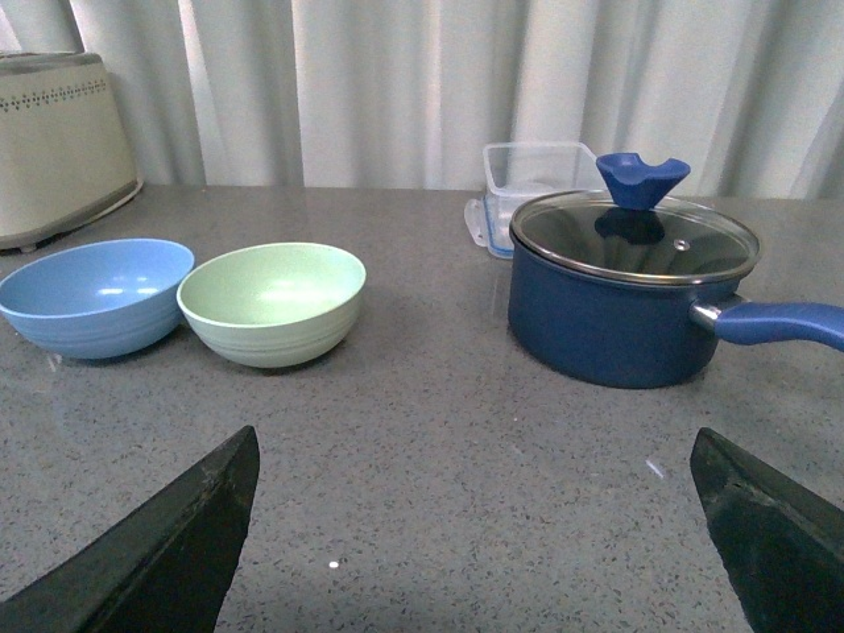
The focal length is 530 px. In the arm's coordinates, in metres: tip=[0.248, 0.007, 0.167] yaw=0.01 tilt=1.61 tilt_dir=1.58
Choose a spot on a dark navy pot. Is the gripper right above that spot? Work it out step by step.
Dark navy pot: at (627, 289)
Where the gripper would land: below the picture
Gap right in the picture ~ 0.114 m
Gap up in the picture ~ 0.214 m
Picture right, in the arm's axes = (cos(yaw), sin(yaw)) = (cos(0.01), sin(0.01)) = (1.000, 0.010)
Picture up, in the arm's axes = (-sin(yaw), cos(yaw)) = (-0.010, 1.000)
Move = gap right * picture right + gap up * picture up = 0.114 * (1.000, 0.010) + 0.214 * (-0.010, 1.000) = (0.112, 0.215) m
Goal = tip + move = (0.248, 0.007) + (0.112, 0.215) = (0.360, 0.222) m
Distance to move = sqrt(0.112**2 + 0.215**2) = 0.242 m
Lined up (within 0.02 m)? 0.242 >= 0.02, so no
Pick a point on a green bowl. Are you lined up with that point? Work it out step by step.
Green bowl: at (273, 301)
Where the gripper would land: below the picture
Gap right in the picture ~ -0.137 m
Gap up in the picture ~ 0.318 m
Picture right, in the arm's axes = (cos(yaw), sin(yaw)) = (cos(0.01), sin(0.01)) = (1.000, 0.010)
Picture up, in the arm's axes = (-sin(yaw), cos(yaw)) = (-0.010, 1.000)
Move = gap right * picture right + gap up * picture up = -0.137 * (1.000, 0.010) + 0.318 * (-0.010, 1.000) = (-0.140, 0.317) m
Goal = tip + move = (0.248, 0.007) + (-0.140, 0.317) = (0.108, 0.324) m
Distance to move = sqrt((-0.140)**2 + 0.317**2) = 0.347 m
Lined up (within 0.02 m)? 0.347 >= 0.02, so no
